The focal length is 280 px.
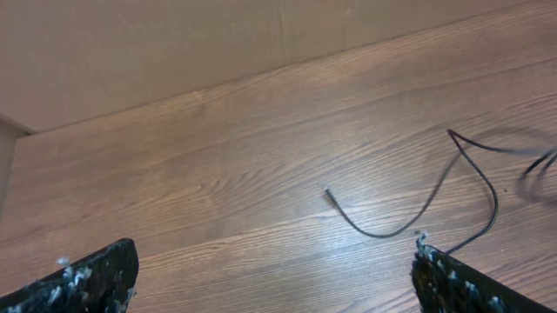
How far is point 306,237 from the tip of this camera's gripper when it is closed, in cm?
46.4

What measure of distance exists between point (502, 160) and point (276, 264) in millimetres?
486

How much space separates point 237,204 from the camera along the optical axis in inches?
22.99

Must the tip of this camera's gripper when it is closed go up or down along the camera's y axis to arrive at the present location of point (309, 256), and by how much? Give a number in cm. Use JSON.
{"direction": "down", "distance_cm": 15.1}

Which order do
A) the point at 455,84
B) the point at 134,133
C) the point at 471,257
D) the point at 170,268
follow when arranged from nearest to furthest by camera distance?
the point at 471,257 → the point at 170,268 → the point at 455,84 → the point at 134,133

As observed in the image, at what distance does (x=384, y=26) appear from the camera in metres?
0.67

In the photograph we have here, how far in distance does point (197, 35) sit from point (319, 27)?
26.7 cm

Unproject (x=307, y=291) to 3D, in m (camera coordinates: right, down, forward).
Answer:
(0.050, 0.241, 0.503)

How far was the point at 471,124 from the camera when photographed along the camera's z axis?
0.59 m

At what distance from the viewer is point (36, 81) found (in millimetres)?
597

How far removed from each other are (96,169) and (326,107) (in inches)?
22.06

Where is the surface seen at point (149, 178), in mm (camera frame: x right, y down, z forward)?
(-293, 49, 635)

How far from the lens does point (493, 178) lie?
539 millimetres

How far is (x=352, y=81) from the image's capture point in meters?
0.67

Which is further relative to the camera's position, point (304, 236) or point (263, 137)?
point (263, 137)

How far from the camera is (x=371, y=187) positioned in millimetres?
563

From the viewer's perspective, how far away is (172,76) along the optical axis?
0.66 m

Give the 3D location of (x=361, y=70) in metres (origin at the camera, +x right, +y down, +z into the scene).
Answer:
(0.197, -0.207, 0.678)

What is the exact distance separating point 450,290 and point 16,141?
3.226 ft

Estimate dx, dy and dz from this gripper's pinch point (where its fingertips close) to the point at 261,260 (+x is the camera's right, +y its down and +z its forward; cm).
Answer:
(-3.3, 16.2, 43.9)

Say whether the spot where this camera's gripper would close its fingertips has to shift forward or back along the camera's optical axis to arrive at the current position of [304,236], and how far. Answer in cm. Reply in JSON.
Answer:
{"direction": "forward", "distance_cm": 44.7}

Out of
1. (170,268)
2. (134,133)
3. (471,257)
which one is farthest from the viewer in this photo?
(134,133)

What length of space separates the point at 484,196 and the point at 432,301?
55.9cm

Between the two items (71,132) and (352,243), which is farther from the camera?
(71,132)

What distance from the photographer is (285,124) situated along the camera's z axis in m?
0.65

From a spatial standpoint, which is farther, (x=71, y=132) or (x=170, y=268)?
(x=71, y=132)

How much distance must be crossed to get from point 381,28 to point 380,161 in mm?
331
